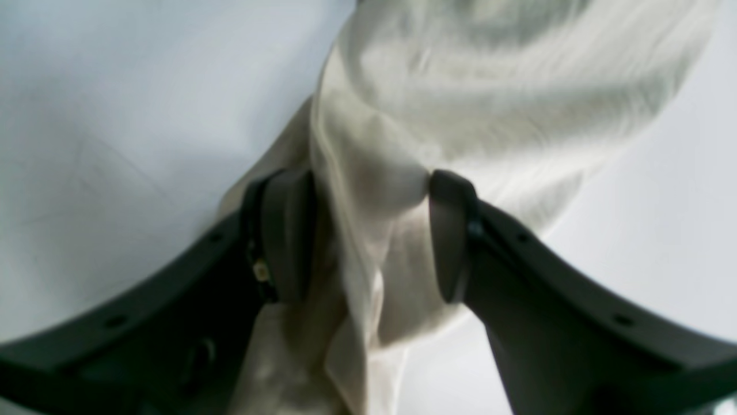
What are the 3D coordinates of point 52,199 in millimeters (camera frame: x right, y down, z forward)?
(-125, -4, 123)

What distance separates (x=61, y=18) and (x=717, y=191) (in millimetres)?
375

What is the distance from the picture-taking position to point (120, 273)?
0.407 feet

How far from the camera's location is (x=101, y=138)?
129 mm

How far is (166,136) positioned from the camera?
0.133m

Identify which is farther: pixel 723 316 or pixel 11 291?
pixel 723 316

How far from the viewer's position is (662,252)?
0.193 m

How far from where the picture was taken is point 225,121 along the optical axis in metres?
0.138

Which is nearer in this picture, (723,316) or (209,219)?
(209,219)

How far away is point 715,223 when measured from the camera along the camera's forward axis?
0.201 m

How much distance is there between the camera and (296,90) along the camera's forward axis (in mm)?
145

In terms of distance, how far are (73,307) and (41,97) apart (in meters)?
0.087

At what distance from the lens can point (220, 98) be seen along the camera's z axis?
0.139 metres

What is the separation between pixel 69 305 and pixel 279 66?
129 mm

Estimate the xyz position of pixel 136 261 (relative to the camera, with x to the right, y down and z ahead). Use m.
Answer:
(-0.093, 0.021, 0.126)

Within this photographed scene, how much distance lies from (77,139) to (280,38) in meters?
0.095
